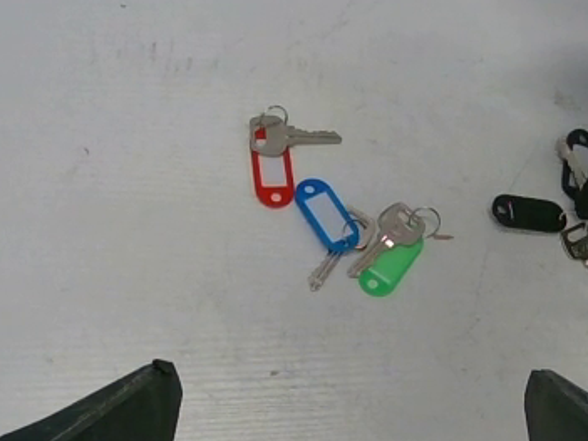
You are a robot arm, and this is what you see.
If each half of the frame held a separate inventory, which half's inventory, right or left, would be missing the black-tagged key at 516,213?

left

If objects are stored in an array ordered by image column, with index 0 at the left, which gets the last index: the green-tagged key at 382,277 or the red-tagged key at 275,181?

the green-tagged key

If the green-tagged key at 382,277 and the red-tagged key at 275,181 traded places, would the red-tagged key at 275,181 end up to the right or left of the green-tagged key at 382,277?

right

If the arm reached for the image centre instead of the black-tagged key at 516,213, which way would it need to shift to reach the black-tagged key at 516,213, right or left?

right

